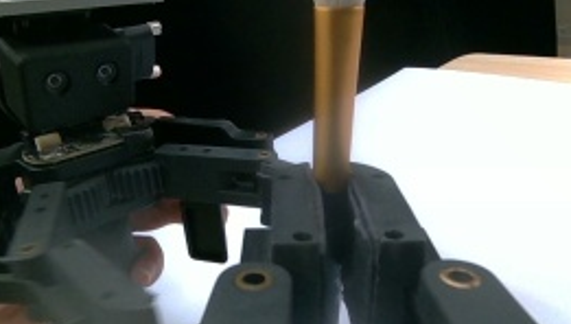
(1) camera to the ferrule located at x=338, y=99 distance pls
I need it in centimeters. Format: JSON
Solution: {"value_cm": 7.9}
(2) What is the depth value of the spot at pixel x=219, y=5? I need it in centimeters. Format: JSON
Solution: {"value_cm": 122.3}
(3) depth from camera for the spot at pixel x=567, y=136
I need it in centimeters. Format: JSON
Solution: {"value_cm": 36.4}
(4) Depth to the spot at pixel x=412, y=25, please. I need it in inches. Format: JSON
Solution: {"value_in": 61.7}
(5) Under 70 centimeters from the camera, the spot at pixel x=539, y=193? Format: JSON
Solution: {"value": true}
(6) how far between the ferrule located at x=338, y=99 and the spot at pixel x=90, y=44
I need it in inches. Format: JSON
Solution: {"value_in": 5.5}
